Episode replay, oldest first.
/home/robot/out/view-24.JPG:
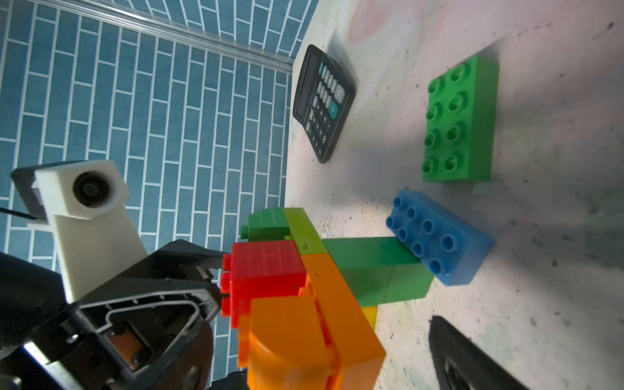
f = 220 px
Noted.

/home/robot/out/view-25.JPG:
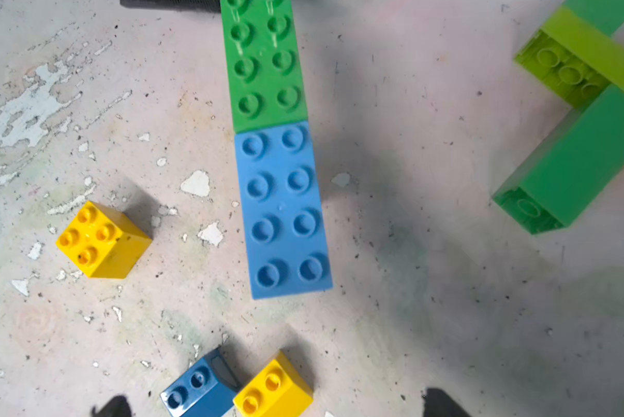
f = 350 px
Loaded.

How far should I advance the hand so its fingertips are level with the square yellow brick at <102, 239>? 115 mm
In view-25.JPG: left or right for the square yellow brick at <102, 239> Left
